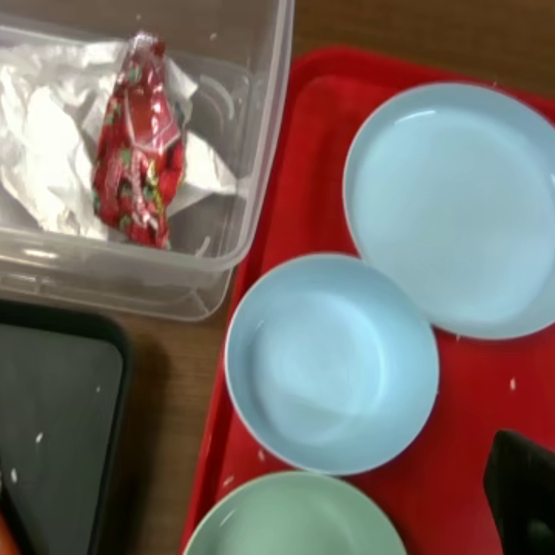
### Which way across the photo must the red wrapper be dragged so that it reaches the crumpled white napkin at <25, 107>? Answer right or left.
Left.

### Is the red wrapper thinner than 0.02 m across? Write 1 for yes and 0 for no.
0

